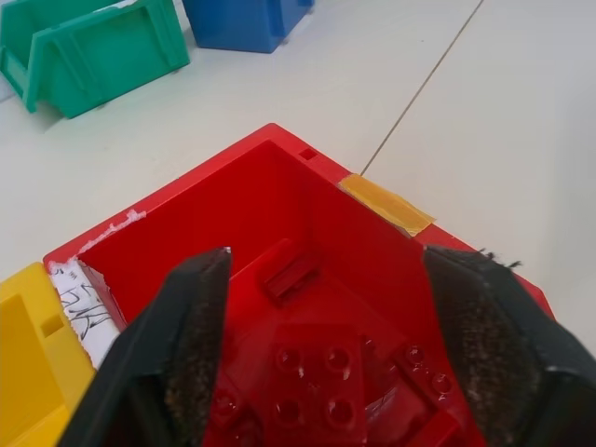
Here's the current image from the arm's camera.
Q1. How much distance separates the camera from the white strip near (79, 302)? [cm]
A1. 12.6 centimetres

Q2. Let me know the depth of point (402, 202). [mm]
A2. 138 millimetres

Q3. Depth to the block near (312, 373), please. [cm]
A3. 12.5 centimetres

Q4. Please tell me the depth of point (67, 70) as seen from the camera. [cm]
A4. 32.4 centimetres

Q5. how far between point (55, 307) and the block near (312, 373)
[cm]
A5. 9.2 centimetres

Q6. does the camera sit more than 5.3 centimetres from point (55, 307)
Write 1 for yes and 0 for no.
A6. 1

